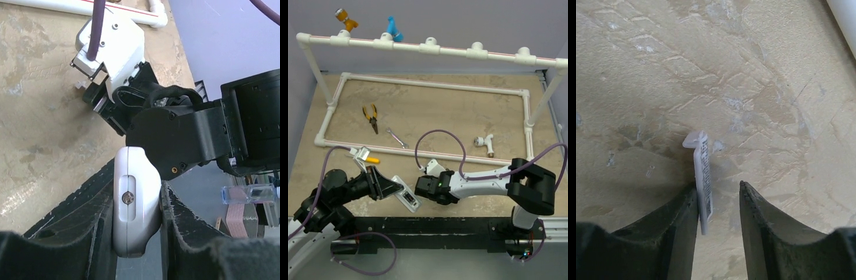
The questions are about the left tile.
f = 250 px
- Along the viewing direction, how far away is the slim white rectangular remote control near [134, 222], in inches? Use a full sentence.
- The slim white rectangular remote control near [134, 222] lies at roughly 4.4 inches from the camera.
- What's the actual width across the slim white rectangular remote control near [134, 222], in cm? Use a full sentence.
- A gripper closing on the slim white rectangular remote control near [134, 222] needs an opening of about 2.1 centimeters.
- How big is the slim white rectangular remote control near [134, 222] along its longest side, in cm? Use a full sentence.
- Lengthwise, the slim white rectangular remote control near [134, 222] comes in at around 4.9 centimeters.
